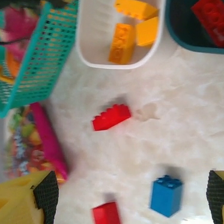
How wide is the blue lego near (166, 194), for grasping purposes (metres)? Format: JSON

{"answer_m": 0.039}

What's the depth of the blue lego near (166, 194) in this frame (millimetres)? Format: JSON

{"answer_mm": 306}

